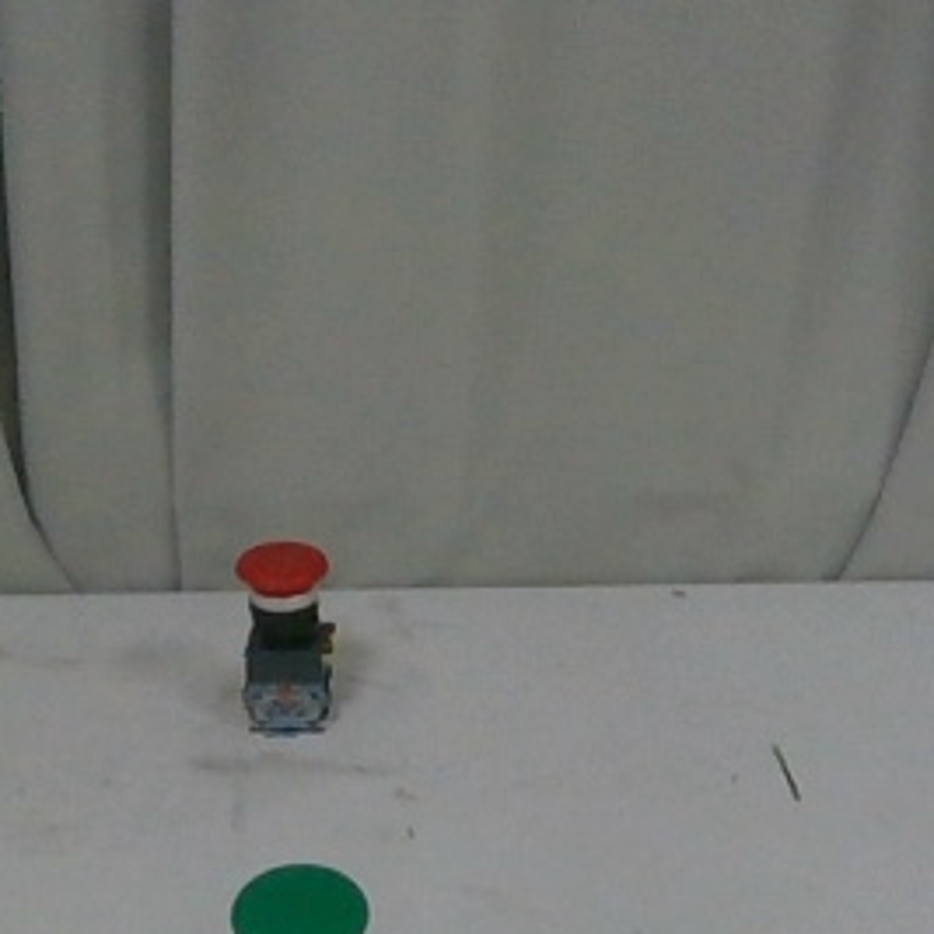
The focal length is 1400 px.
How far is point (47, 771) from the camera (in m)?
0.575
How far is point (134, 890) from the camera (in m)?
0.512
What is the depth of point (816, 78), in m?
0.555
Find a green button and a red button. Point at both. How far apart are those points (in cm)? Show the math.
Green button: pixel (295, 914), depth ~ 38.4 cm
Red button: pixel (281, 571), depth ~ 56.2 cm
Gap across the image ~ 10.6 cm
Depth gap = 56.2 - 38.4 = 17.8 cm
Straight-line distance = sqrt(gap across the image**2 + depth gap**2) = sqrt(10.6**2 + 17.8**2) = 20.7 cm
